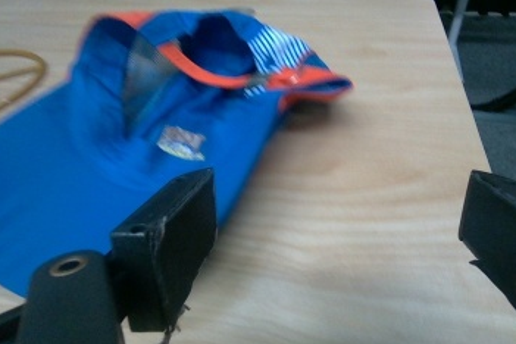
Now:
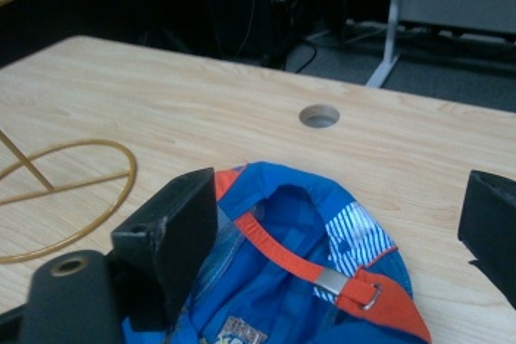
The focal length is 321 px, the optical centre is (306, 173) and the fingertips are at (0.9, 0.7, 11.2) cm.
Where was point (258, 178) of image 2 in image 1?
[176, 19]
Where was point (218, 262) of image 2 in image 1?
[148, 99]
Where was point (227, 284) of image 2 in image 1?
[160, 109]
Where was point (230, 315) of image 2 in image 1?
[166, 125]
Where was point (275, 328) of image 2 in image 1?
[213, 130]
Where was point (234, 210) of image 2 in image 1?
[155, 38]
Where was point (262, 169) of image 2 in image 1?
[179, 11]
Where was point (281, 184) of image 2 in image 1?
[200, 17]
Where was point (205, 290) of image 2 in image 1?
[138, 119]
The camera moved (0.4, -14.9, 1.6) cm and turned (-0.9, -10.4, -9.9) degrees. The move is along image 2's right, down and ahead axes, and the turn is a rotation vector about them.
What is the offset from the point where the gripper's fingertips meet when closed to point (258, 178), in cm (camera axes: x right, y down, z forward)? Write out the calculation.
In image 1: (176, 19)
Lens distortion: small
With the camera's turn undone = (176, 19) rotated by (0.9, 10.4, 9.9) degrees = (266, 6)
Disparity in y = 6 − 178 = -172 px
Pixels from centre = 6 − 173 = -167 px
Depth = (focal length × move down − pixels from centre × move ahead) ÷ disparity = (321 × (-14.9) − (-167) × 1.6) ÷ (-172) = (-4782.9 − (-267.2)) ÷ (-172) = -4515.7 ÷ (-172) = 26.3 cm
Right of the camera = (x − centre x) × depth ÷ focal length = (258 − 306) × 26.3 ÷ 321 = -3.9 cm
Down from the camera = (y − centre y) × depth ÷ focal length = (178 − 173) × 26.3 ÷ 321 = 0.4 cm
From the fingertips = (right, down, depth) − fingertips = (-3.9, 0.4, 26.3) − (0.9, 0.7, 11.2) = (-4.8, -0.3, 15.1) cm
Would closing now pinch that exact spot? no
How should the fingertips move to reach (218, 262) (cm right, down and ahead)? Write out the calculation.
In image 1: (148, 99)
Lens distortion: small
With the camera's turn undone = (148, 99) rotated by (0.9, 10.4, 9.9) degrees = (229, 79)
Disparity in y = 79 − 262 = -183 px
Pixels from centre = 79 − 173 = -94 px
Depth = (focal length × move down − pixels from centre × move ahead) ÷ disparity = (321 × (-14.9) − (-94) × 1.6) ÷ (-183) = (-4782.9 − (-150.4)) ÷ (-183) = -4632.5 ÷ (-183) = 25.3 cm
Right of the camera = (x − centre x) × depth ÷ focal length = (218 − 306) × 25.3 ÷ 321 = -6.9 cm
Down from the camera = (y − centre y) × depth ÷ focal length = (262 − 173) × 25.3 ÷ 321 = 7.0 cm
From the fingertips = (right, down, depth) − fingertips = (-6.9, 7.0, 25.3) − (0.9, 0.7, 11.2) = (-7.8, 6.3, 14.1) cm
Would closing now pinch that exact spot? no
